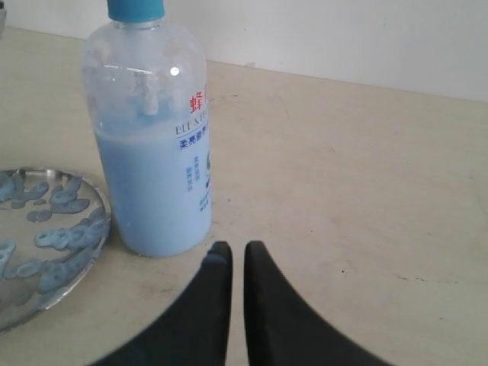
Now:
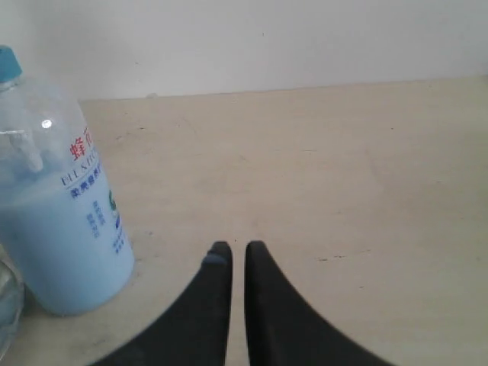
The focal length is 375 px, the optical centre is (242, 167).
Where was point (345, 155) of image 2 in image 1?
[446, 173]
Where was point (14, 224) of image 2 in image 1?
[123, 159]
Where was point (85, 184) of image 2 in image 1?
[193, 138]
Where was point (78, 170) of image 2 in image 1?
[191, 123]
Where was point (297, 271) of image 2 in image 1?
[374, 280]
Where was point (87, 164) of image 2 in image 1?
[199, 119]
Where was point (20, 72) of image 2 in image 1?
[164, 14]
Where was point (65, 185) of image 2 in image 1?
[177, 135]
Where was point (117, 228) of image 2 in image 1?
[206, 187]
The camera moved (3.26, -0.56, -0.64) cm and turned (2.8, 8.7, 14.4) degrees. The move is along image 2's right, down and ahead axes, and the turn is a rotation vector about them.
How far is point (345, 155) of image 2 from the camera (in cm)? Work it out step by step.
Same point in image 1: (446, 173)
Lens distortion: small
Corrected for the turn = (446, 173) rotated by (-2.8, -8.7, -14.4) degrees = (375, 149)
Shift in x = 375 − 345 = 30 px
Pixels from centre = 375 − 242 = 133 px
Depth = (focal length × move right − pixels from centre × move ahead) ÷ shift = (375 × 3.26 − 133 × (-0.64)) ÷ 30 = (1222.5 − (-85.12)) ÷ 30 = 1307.62 ÷ 30 = 43.6 cm
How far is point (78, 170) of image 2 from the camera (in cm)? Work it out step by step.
Same point in image 1: (191, 123)
Lens distortion: small
Corrected for the turn = (191, 123) rotated by (-2.8, -8.7, -14.4) degrees = (125, 162)
Shift in x = 125 − 78 = 47 px
Pixels from centre = 125 − 242 = -117 px
Depth = (focal length × move right − pixels from centre × move ahead) ÷ shift = (375 × 3.26 − (-117) × (-0.64)) ÷ 47 = (1222.5 − 74.88) ÷ 47 = 1147.62 ÷ 47 = 24.4 cm
